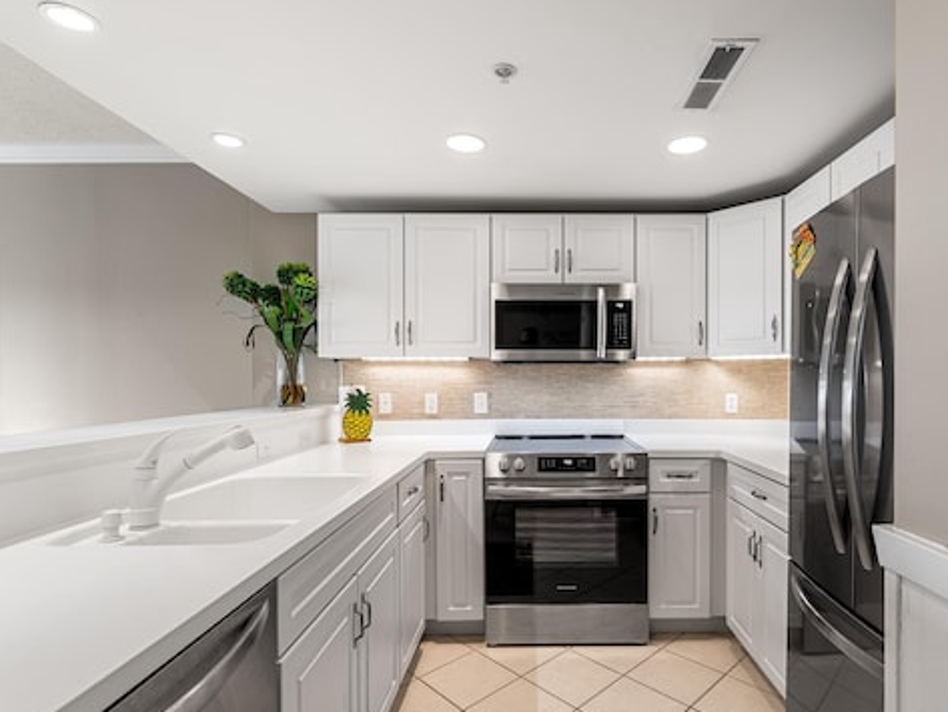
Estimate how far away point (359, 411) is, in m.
2.957
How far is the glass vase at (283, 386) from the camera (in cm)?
296.1
